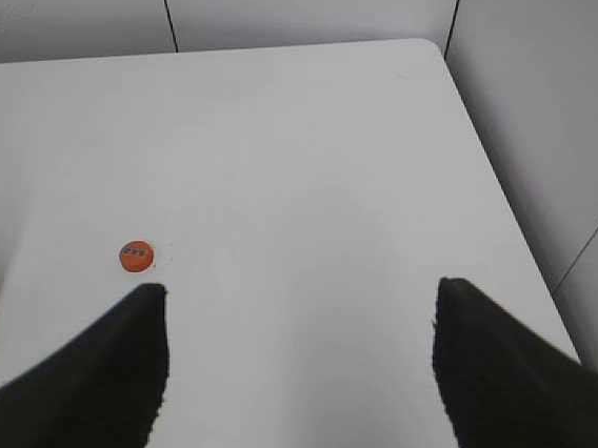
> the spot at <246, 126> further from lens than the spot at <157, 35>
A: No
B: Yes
A: No
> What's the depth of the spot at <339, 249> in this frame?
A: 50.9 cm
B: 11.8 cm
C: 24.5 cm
A: 50.9 cm
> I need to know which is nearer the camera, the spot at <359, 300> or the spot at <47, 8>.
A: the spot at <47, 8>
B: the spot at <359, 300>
B: the spot at <359, 300>
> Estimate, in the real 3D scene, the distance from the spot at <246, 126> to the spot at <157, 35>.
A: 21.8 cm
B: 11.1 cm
A: 21.8 cm
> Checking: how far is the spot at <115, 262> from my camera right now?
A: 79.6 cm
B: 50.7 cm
B: 50.7 cm
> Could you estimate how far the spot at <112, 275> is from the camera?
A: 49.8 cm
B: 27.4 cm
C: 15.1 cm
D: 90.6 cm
A: 49.8 cm
